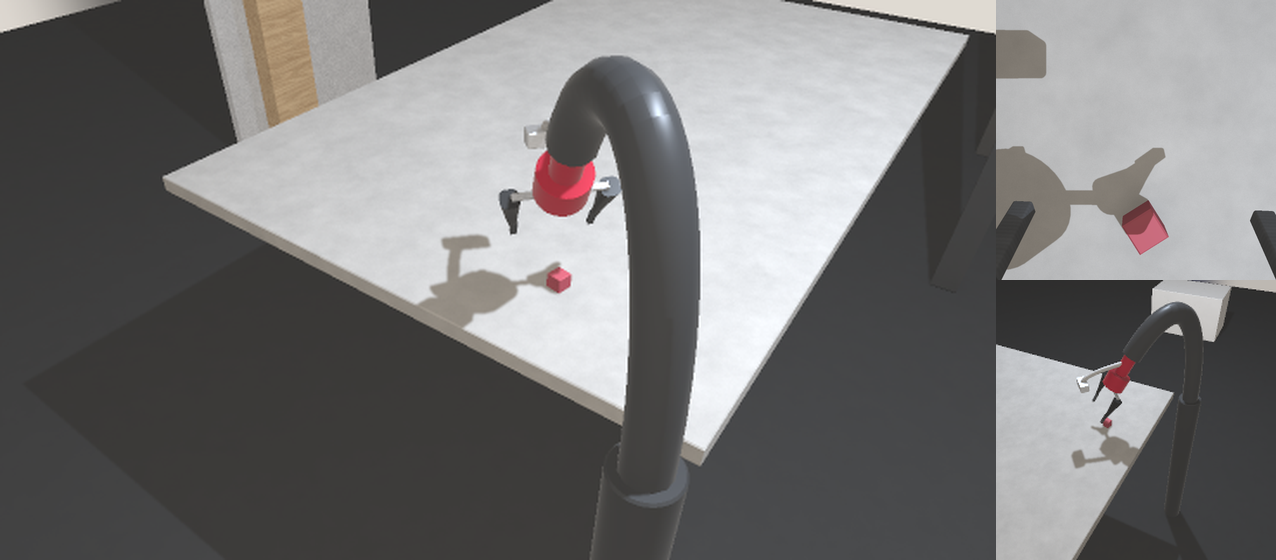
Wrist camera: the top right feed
Prompt: What's the range from the camera to the point at column 1127, row 160? A rough figure will do.
Response: 19 centimeters

Prompt: What is the true 3D distance from the block located at column 1144, row 227 to the point at column 1132, row 134? A rough figure will do.
Response: 7 centimeters

Prompt: What is the Euclidean distance between the point at column 1047, row 180 and the point at column 1249, row 42? A rough figure will do.
Response: 20 centimeters

Prompt: how far is the point at column 1127, row 160 from the point at column 1100, row 30 in real life
A rough figure will do.
Response: 11 centimeters

Prompt: Tell me the distance between the point at column 1096, row 10 and the point at column 1143, row 206. A rough figure will do.
Response: 16 centimeters

Prompt: For this image, determine the depth of the point at column 1143, row 206. A rough figure will do.
Response: 18 centimeters

Prompt: How far does the block located at column 1144, row 227 lie from the point of view of this shot? A rough figure will do.
Response: 17 centimeters

